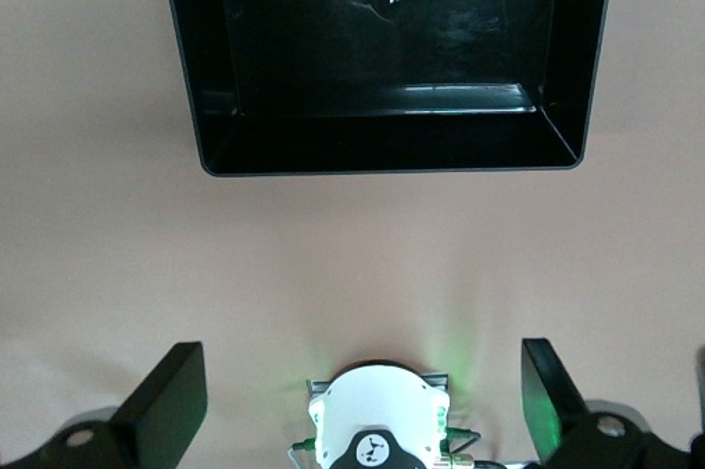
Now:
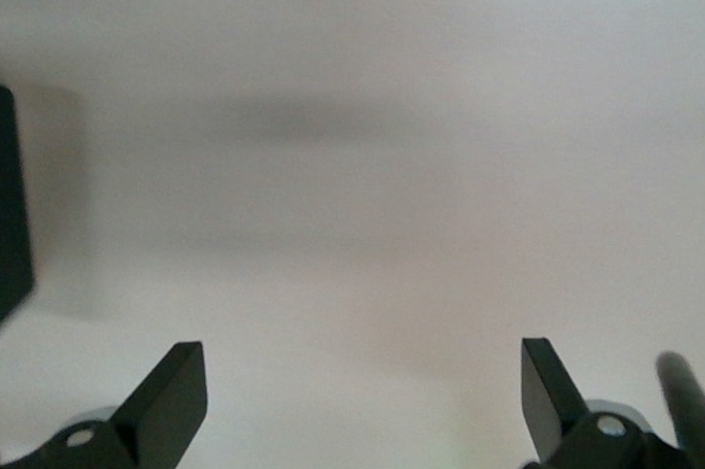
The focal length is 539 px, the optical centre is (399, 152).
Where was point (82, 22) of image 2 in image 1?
out of view
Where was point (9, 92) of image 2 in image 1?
out of view
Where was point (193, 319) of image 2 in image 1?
[28, 191]
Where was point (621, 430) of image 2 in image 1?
on the gripper
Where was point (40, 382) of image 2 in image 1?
out of view
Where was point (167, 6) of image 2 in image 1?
out of view
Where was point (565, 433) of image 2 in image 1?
on the gripper
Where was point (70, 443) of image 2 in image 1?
on the gripper
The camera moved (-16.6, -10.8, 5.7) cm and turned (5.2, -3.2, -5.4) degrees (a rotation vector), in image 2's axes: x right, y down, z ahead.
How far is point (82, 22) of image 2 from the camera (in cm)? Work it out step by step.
Match in image 1: out of view, so can't triangulate
Depth ≈ 42.8 cm
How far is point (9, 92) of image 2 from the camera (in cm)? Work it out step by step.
Match in image 1: out of view, so can't triangulate
Depth ≈ 45.0 cm
